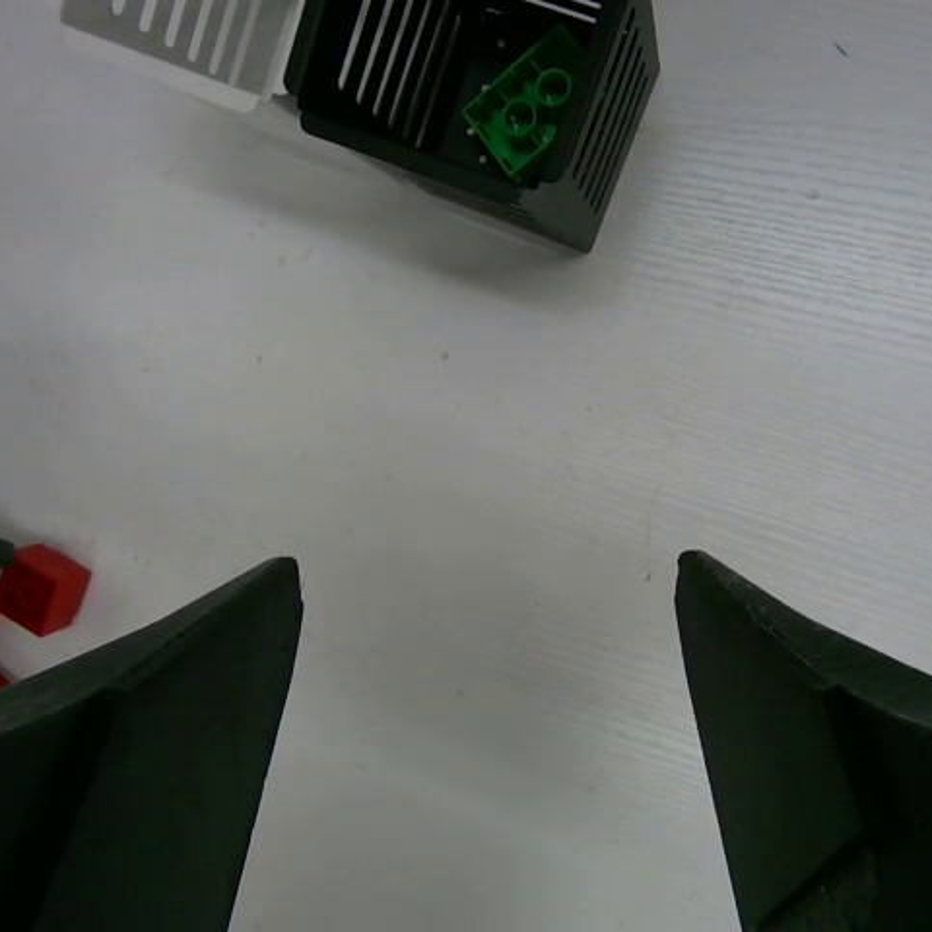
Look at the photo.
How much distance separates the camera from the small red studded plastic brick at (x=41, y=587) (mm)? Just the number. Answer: 361
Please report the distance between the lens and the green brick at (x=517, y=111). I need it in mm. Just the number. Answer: 288
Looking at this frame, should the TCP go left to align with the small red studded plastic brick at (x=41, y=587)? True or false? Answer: True.
